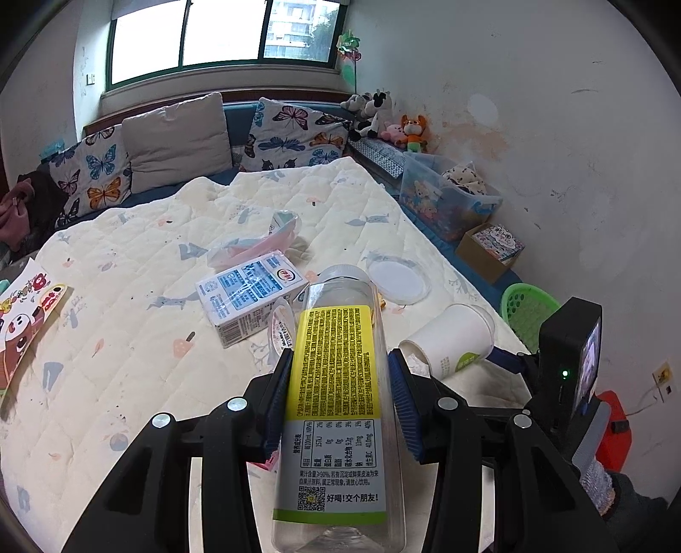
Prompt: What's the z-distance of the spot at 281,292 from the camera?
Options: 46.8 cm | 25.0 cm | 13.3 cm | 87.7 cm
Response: 25.0 cm

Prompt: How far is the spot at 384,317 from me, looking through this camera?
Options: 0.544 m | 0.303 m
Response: 0.303 m

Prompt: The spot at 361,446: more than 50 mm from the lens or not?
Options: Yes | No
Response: Yes

